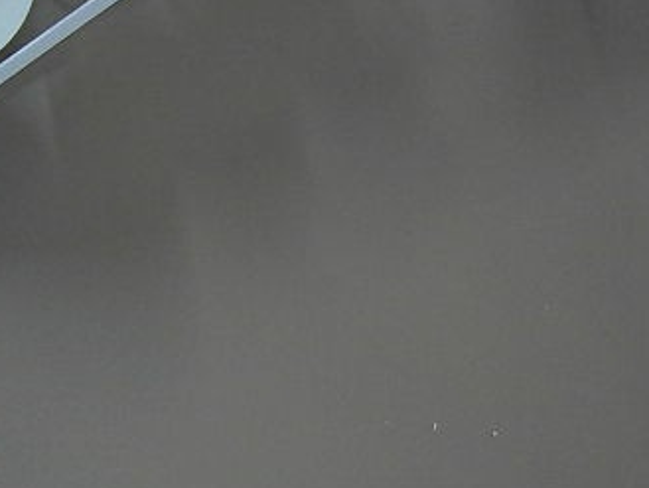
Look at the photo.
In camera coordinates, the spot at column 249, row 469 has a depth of 41.9 cm.
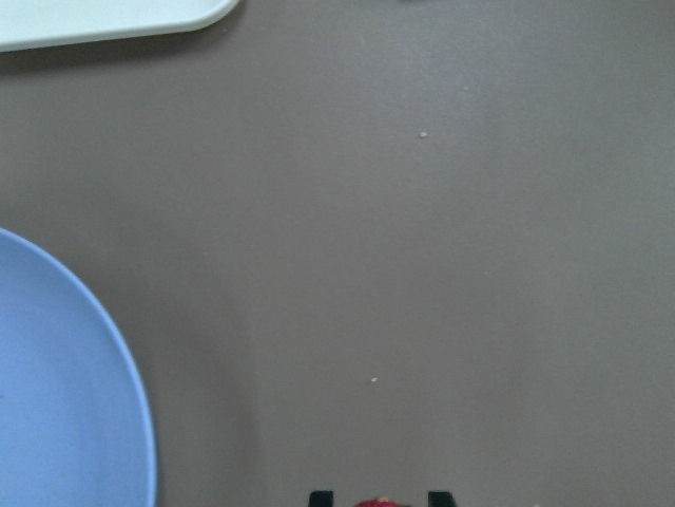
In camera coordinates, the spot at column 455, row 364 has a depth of 22.2 cm.
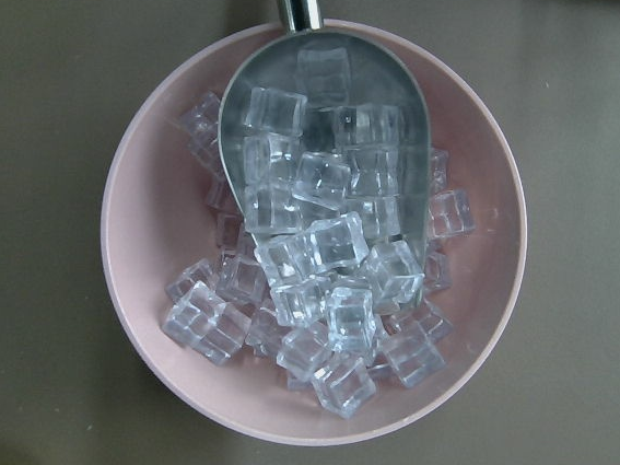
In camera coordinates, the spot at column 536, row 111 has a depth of 34.2 cm.
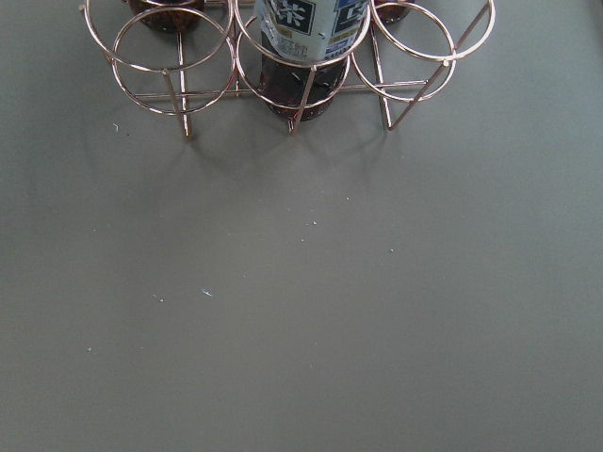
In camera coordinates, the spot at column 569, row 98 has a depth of 42.9 cm.
